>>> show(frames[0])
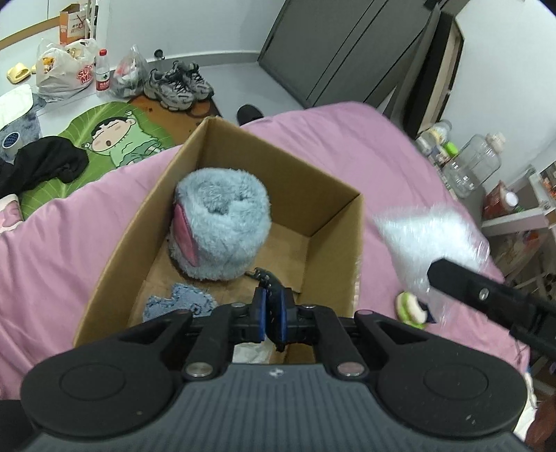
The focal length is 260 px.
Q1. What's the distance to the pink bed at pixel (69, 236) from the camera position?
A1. About 18.4 cm.

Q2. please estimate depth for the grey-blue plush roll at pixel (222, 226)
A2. About 17.8 cm.

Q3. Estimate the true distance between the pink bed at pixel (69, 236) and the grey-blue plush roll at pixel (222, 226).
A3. About 15.6 cm.

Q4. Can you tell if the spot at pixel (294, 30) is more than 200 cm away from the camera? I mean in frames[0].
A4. No.

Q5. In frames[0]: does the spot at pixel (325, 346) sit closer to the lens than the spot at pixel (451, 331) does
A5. Yes.

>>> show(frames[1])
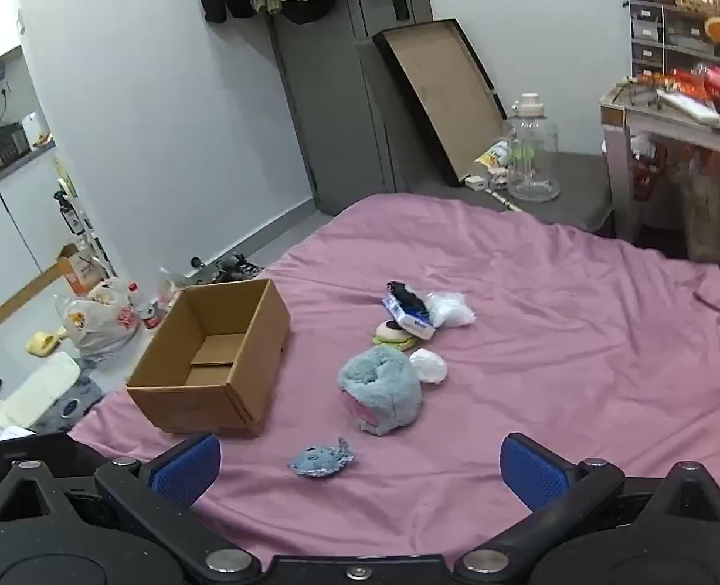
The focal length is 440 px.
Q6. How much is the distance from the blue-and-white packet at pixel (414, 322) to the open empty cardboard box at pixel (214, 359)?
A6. About 29.5 cm.

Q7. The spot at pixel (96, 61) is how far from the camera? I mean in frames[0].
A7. About 68.3 cm.

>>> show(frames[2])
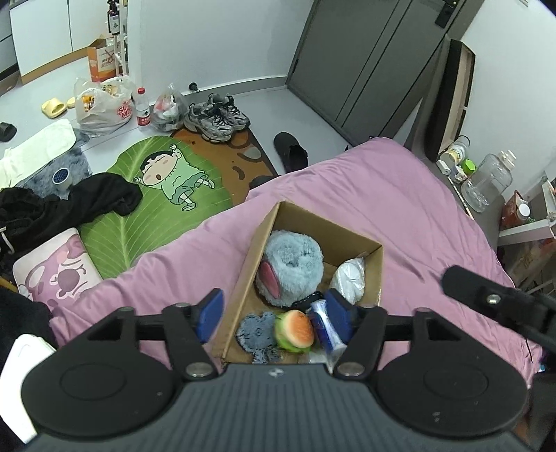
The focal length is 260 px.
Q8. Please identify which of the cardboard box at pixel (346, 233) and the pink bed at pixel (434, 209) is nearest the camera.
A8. The cardboard box.

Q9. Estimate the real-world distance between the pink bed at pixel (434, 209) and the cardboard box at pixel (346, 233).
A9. About 34.0 cm.

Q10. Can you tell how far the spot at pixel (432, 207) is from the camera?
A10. About 51.1 cm.

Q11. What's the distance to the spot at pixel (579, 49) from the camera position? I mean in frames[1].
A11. About 88.0 cm.

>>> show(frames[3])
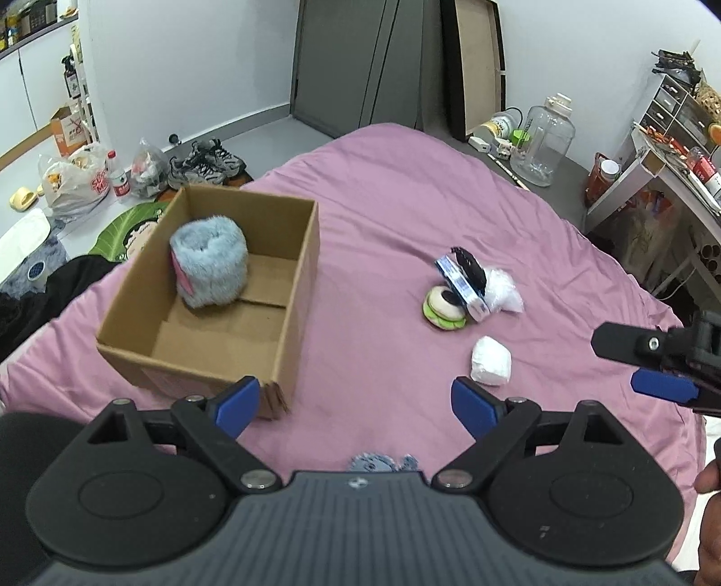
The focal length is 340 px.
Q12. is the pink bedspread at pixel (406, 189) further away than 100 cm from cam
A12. No.

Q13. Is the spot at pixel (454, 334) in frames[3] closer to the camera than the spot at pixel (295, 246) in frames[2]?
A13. No.

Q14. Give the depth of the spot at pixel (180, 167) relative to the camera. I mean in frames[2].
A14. About 95.4 cm.

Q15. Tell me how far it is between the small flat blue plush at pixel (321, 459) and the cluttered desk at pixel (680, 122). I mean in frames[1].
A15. About 65.5 cm.

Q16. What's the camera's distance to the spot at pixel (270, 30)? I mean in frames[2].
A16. About 103.7 cm.

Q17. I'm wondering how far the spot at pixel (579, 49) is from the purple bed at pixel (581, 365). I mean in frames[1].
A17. About 87.6 cm.

